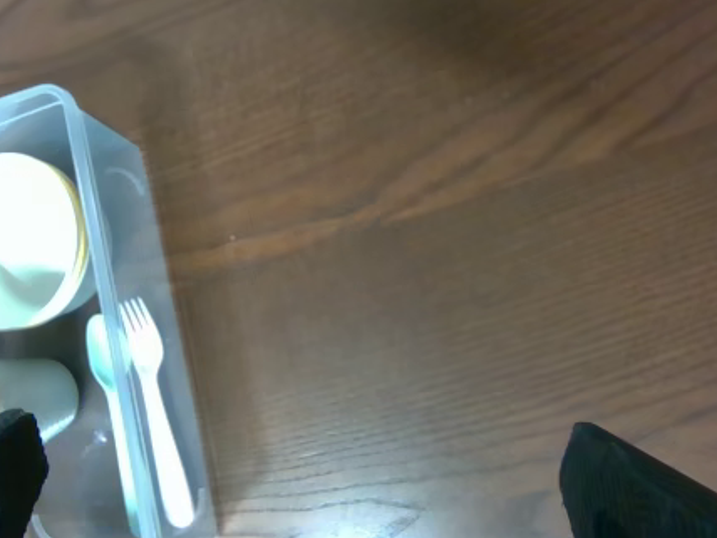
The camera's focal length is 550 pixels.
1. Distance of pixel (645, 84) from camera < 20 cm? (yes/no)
no
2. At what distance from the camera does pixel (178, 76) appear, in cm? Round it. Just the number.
39
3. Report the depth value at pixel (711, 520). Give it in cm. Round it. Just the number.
7
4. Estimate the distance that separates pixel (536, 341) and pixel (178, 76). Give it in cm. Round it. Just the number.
31
